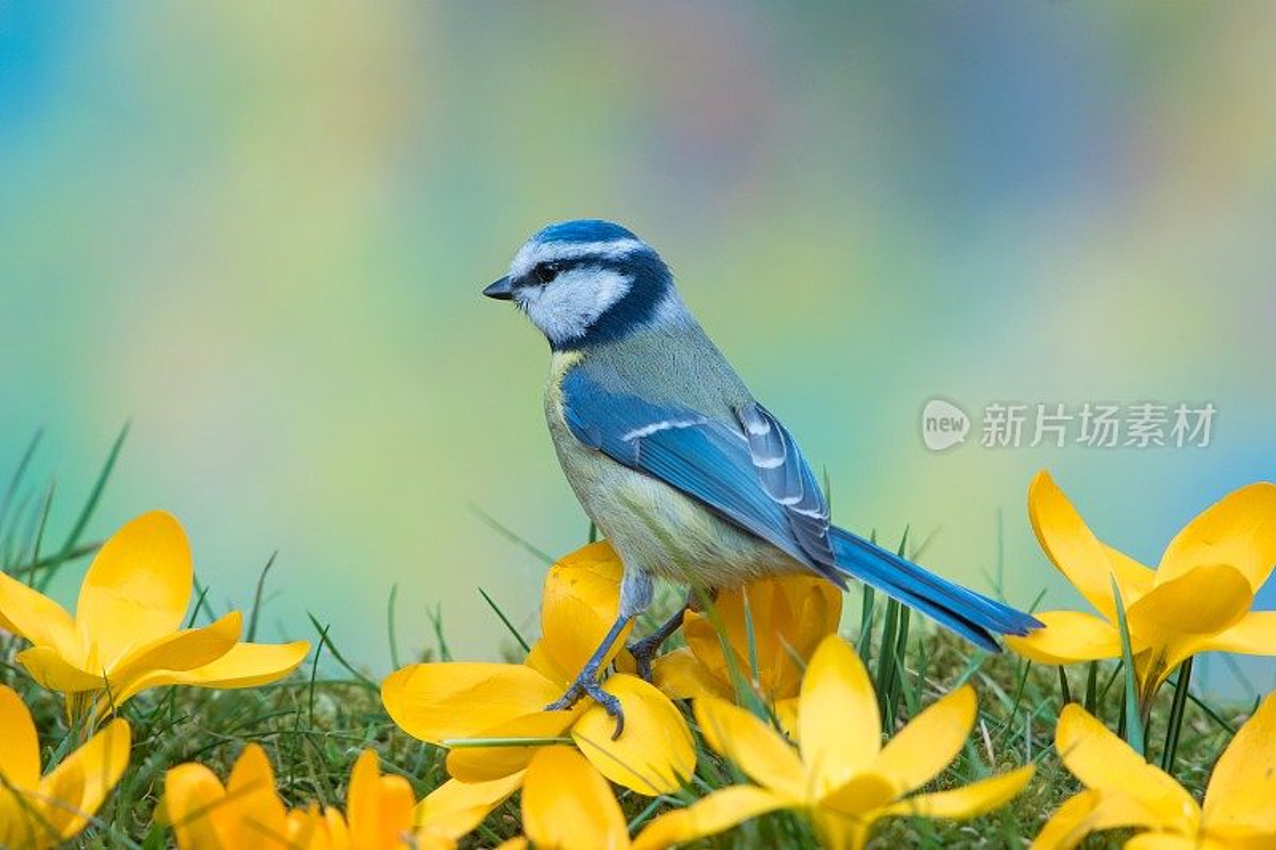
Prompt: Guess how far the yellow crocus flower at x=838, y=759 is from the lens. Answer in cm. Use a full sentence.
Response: The depth of the yellow crocus flower at x=838, y=759 is 33.6 cm.

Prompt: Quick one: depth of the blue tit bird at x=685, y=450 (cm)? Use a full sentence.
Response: In this image, the depth of the blue tit bird at x=685, y=450 is roughly 45.3 cm.

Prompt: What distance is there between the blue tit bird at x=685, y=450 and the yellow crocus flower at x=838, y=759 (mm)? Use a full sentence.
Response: The distance of the blue tit bird at x=685, y=450 from the yellow crocus flower at x=838, y=759 is about 126 mm.

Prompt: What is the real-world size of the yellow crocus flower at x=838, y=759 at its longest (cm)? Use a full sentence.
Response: Measured along its longest side, the yellow crocus flower at x=838, y=759 is about 5.7 cm.

